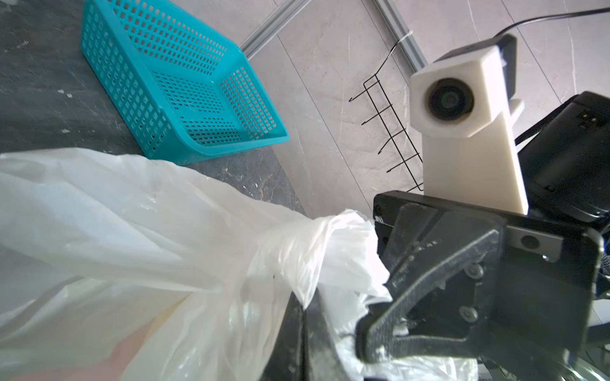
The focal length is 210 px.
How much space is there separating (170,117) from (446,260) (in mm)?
274

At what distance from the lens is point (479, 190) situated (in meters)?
0.12

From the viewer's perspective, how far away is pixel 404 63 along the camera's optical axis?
61.4 centimetres

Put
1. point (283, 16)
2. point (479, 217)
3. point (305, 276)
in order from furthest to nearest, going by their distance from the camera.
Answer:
point (283, 16) → point (479, 217) → point (305, 276)

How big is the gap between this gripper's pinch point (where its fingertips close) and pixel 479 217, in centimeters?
9.1

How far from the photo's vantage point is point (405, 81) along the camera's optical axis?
62.1 cm

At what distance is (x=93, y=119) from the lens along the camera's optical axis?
0.27 m

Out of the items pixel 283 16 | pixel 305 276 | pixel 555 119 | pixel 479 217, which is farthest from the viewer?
pixel 283 16

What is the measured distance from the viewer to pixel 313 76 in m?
0.70

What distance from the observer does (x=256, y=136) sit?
0.58m

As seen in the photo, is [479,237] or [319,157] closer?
[479,237]

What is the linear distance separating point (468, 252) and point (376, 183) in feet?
2.04

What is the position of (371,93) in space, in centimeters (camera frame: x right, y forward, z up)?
(20.6, 65.2, 25.5)

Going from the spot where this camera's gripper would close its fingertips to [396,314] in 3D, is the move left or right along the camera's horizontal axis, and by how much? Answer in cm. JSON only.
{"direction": "right", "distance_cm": 3.5}

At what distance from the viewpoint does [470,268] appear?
0.10m

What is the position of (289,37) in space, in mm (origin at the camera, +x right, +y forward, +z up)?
(-48, 699, 443)

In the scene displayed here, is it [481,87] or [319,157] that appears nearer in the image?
[481,87]

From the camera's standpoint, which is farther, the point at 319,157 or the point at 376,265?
the point at 319,157

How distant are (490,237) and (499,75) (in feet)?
0.22

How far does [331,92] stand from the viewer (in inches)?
27.08

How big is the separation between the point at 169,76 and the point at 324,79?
43.7 cm

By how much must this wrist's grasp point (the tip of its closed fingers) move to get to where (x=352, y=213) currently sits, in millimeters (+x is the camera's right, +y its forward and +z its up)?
(24, 12, 36)

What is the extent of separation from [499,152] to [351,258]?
9.6 cm

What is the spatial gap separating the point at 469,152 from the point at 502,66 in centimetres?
4.1

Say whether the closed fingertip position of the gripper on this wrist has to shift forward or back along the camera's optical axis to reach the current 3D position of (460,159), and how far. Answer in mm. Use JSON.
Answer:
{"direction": "forward", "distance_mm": 30}

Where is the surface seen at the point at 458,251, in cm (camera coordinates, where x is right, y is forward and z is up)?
(6.6, 9.1, -2.8)

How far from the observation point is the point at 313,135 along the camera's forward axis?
730 millimetres
